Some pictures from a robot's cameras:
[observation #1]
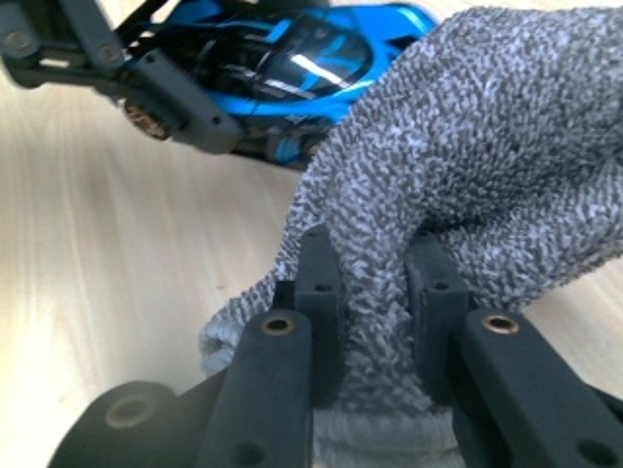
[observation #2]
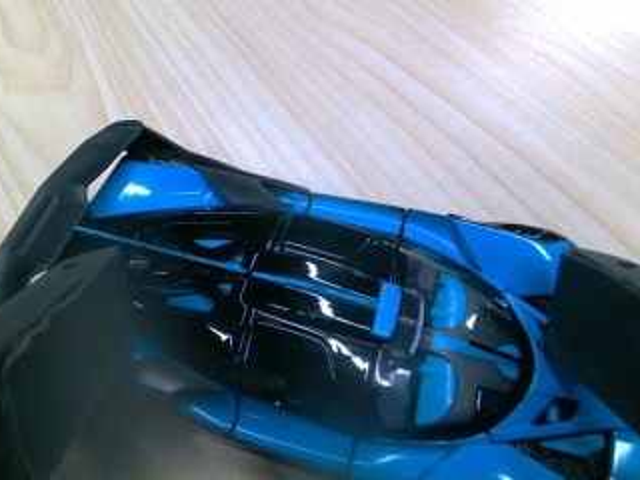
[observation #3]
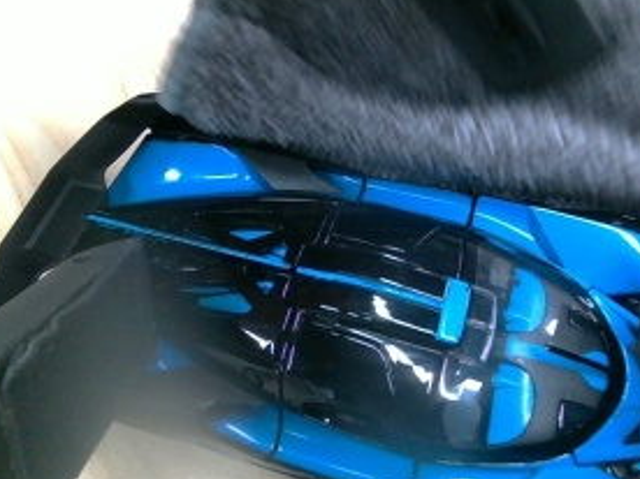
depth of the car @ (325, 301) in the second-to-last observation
0.088 m.
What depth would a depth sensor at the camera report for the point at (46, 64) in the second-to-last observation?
0.179 m.
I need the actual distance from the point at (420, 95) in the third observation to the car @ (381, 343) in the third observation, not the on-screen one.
0.050 m.
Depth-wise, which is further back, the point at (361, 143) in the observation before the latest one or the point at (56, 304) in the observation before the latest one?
The point at (361, 143) in the observation before the latest one.
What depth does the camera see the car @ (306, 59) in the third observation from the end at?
0.145 m.
